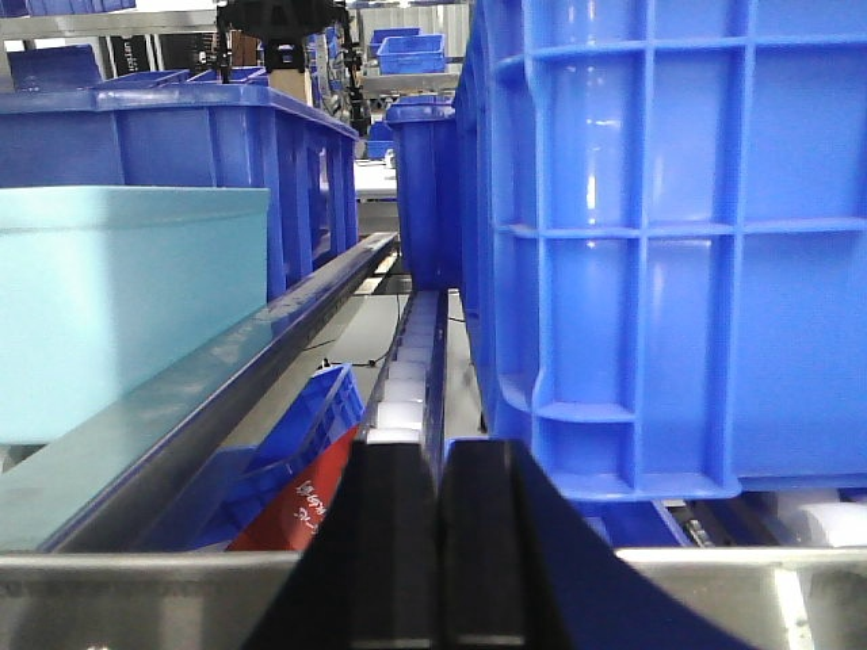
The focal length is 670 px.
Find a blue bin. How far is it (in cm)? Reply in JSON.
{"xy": [420, 121], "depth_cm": 59.0}
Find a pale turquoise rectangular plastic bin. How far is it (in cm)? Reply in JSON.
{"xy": [122, 276], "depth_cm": 28.0}
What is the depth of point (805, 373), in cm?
21.4
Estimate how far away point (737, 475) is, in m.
0.22
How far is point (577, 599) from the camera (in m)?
0.07
